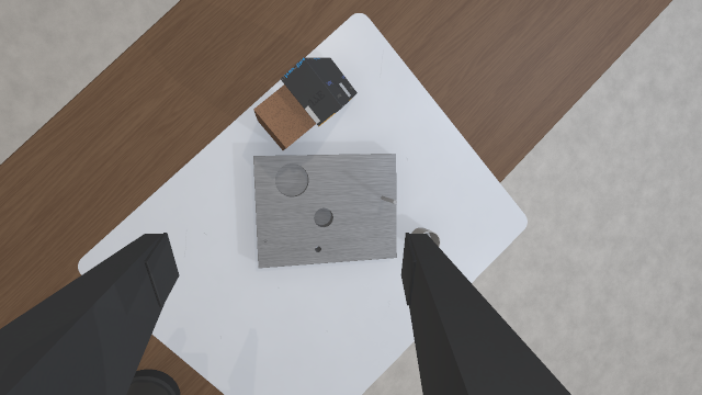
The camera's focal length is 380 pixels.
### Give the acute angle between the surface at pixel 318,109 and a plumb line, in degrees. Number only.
67

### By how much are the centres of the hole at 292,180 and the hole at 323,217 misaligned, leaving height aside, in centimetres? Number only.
7

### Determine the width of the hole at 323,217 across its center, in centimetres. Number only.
3

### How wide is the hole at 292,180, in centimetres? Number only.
4

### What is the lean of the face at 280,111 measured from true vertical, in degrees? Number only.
90

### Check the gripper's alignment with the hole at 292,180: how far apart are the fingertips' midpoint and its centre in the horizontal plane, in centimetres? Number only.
2

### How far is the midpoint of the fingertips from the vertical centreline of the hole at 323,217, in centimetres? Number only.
8

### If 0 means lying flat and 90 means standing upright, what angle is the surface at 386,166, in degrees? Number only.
0

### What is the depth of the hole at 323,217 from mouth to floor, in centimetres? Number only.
2

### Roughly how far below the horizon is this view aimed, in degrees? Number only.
77

